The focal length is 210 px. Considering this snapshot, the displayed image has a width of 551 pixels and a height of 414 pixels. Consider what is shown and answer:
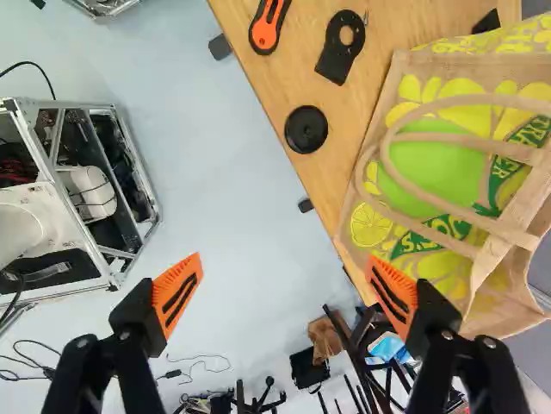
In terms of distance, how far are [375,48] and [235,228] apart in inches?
41.92

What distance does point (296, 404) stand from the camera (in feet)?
7.80

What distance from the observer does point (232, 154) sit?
1.07 meters

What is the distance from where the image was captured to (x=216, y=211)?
1.19 m

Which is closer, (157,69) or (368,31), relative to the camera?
(368,31)

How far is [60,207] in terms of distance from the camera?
19.52 inches

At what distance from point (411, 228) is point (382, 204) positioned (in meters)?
0.08

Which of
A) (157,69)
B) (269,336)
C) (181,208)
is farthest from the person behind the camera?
(269,336)

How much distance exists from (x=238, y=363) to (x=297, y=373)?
52.5 centimetres

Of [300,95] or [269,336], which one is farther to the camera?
[269,336]

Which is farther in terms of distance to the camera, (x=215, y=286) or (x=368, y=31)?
(x=215, y=286)

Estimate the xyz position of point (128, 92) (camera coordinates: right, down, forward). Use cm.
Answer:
(-65.9, -52.1, 87.0)

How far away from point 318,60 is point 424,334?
432mm

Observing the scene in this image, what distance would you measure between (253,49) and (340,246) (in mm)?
477

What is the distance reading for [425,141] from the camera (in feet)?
1.23

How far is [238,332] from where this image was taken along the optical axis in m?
1.64

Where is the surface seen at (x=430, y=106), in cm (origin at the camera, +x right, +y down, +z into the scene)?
(24.2, -17.9, 33.8)

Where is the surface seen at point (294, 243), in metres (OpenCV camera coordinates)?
(0.073, 0.194, 1.407)

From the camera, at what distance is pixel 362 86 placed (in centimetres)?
40.6

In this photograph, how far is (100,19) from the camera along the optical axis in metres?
0.75

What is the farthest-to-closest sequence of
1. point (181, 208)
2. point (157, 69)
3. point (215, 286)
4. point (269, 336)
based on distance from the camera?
point (269, 336), point (215, 286), point (181, 208), point (157, 69)

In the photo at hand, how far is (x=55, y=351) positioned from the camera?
4.294ft

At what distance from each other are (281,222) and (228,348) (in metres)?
1.19
